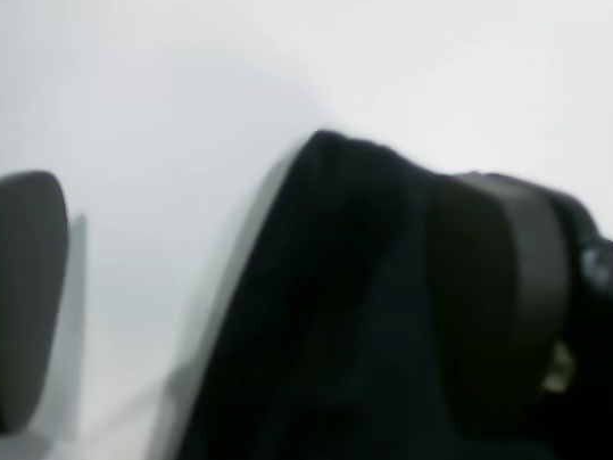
* **the shirt at (338, 350) vs the spot at (564, 386) nearer:** The spot at (564, 386)
* **far object the spot at (165, 249) vs the spot at (7, 312):** The spot at (165, 249)
* **range to the spot at (500, 85):** 15 cm
* **depth at the spot at (349, 207):** 14 cm
* **viewer distance to the spot at (330, 411):** 13 cm
* **viewer distance to the spot at (16, 385):** 9 cm
* **point-to-point distance the spot at (165, 249)–the spot at (330, 411):** 5 cm
